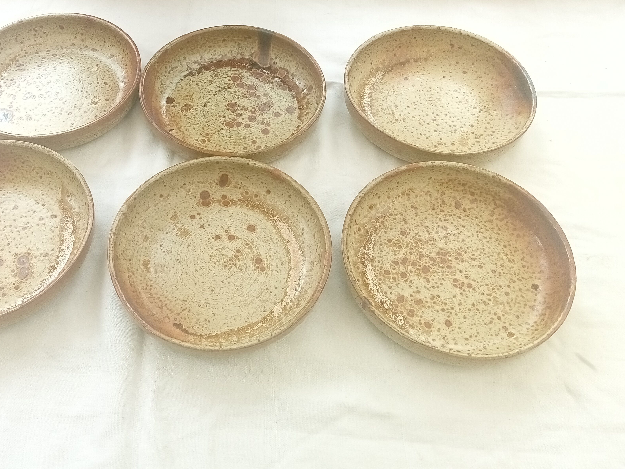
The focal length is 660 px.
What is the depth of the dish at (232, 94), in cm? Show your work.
Endpoints: (139, 93), (325, 93)
Real span: about 20.5 cm
Span in the image = 325 - 139 = 186 px
Depth = focal length * real span / span in the image = 660 * 20.5 / 186 = 72.7 cm
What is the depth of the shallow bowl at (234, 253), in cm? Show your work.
Endpoints: (108, 251), (332, 251)
Real span: about 20.5 cm
Span in the image = 332 - 108 = 224 px
Depth = focal length * real span / span in the image = 660 * 20.5 / 224 = 60.4 cm
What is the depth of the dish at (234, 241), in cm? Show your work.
Endpoints: (108, 252), (331, 252)
Real span: about 20.5 cm
Span in the image = 331 - 108 = 223 px
Depth = focal length * real span / span in the image = 660 * 20.5 / 223 = 60.7 cm
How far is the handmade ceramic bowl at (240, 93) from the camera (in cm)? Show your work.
Endpoints: (138, 93), (326, 93)
Real span: about 20.6 cm
Span in the image = 326 - 138 = 188 px
Depth = focal length * real span / span in the image = 660 * 20.6 / 188 = 72.3 cm
